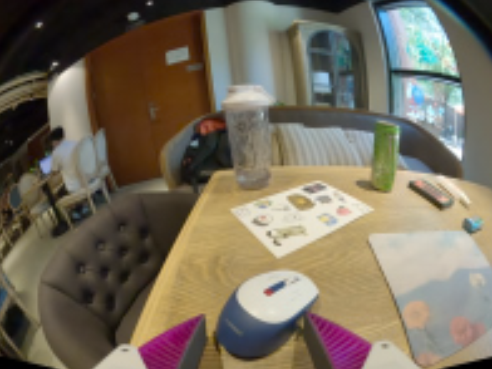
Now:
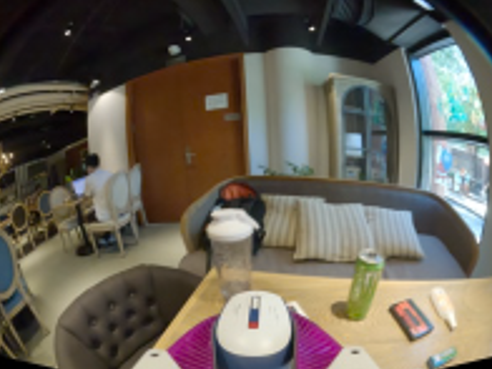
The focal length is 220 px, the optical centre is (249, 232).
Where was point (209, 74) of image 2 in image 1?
[169, 31]
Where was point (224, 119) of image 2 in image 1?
[187, 70]
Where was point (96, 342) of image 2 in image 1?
[88, 294]
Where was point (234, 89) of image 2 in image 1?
[196, 41]
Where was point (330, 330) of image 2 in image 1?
[366, 198]
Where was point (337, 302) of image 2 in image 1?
[360, 180]
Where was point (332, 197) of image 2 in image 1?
[310, 122]
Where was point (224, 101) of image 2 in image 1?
[186, 54]
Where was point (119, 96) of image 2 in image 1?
[78, 70]
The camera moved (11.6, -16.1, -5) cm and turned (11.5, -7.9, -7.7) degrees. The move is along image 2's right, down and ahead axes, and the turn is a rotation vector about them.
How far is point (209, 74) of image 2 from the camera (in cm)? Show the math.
Match in image 1: (169, 31)
Lens distortion: too large to triangulate
Depth by eye ≈ 250.2 cm
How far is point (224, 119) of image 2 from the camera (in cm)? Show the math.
Match in image 1: (187, 70)
Lens distortion: too large to triangulate
Depth by eye ≈ 274.0 cm
